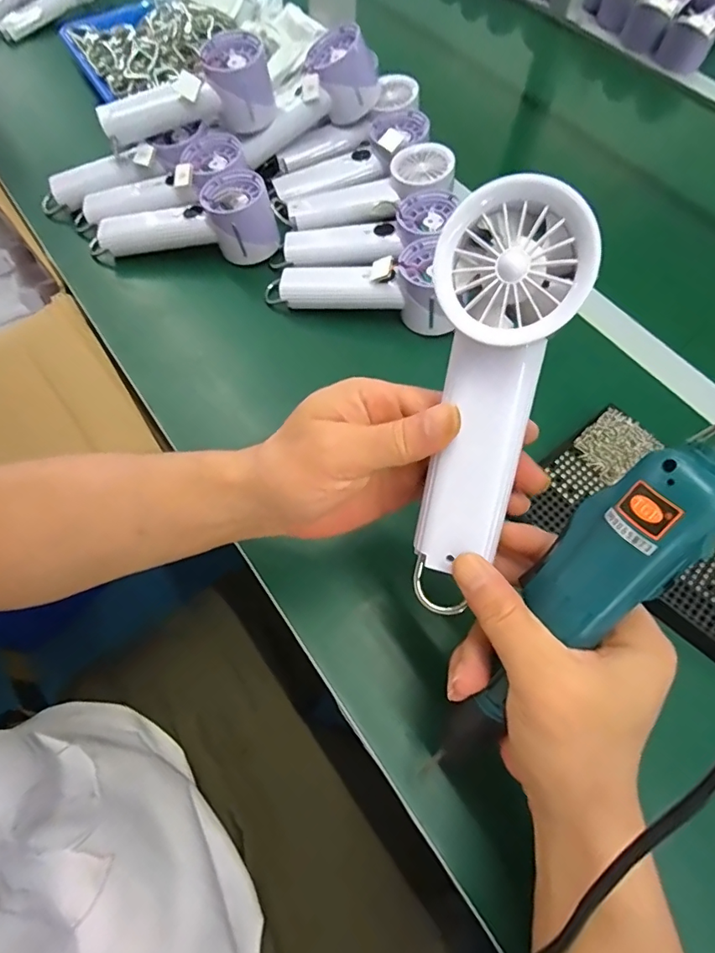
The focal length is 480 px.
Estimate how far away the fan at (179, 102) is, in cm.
48.7
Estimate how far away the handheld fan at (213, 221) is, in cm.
48.7
